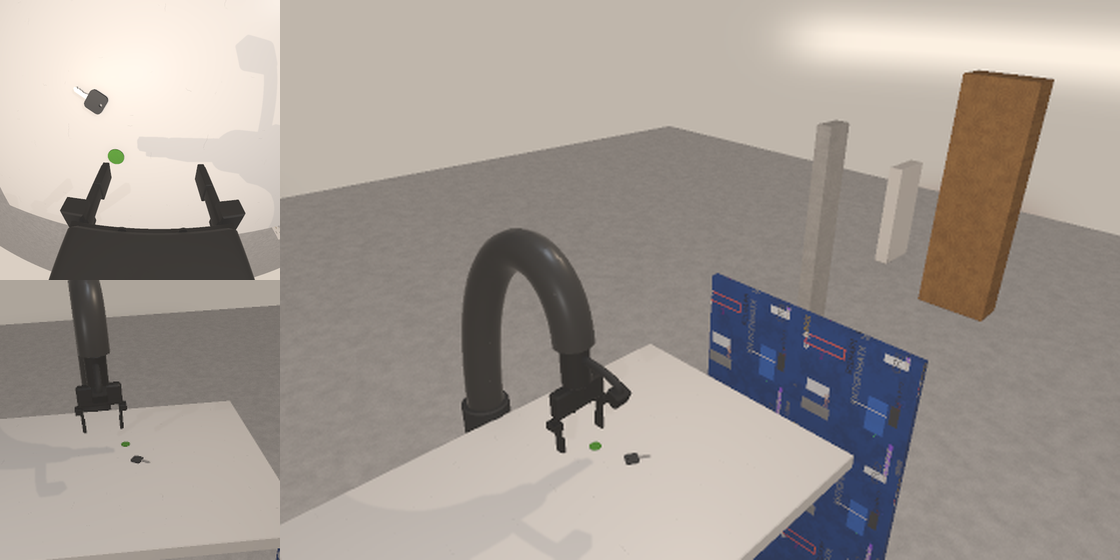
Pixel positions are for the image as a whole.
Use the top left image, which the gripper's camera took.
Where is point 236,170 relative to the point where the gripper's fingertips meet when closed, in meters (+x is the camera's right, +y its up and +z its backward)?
(0.131, -0.018, -0.065)

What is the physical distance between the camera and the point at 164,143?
8.00 inches

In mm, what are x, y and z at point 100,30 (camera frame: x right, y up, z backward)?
(-47, 123, -151)

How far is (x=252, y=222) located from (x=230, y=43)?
0.35 meters

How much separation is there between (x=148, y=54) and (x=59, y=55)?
10.9 centimetres

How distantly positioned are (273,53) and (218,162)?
0.17 meters

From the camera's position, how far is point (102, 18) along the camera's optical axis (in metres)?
0.15

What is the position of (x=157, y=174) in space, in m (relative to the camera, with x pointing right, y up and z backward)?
(0.024, -0.049, -0.225)

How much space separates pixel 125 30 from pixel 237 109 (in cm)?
16.1

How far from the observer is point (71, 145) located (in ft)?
0.71

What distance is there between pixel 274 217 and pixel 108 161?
393 millimetres

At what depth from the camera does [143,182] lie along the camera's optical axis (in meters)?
0.23

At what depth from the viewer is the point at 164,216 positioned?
0.867ft

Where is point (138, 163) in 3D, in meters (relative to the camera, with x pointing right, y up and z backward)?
(-0.003, -0.032, -0.220)

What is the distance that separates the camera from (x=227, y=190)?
22.9 centimetres

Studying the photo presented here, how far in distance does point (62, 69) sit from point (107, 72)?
60 millimetres

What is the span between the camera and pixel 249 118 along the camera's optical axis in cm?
17.7

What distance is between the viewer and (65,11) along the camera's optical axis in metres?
0.14

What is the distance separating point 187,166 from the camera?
215mm
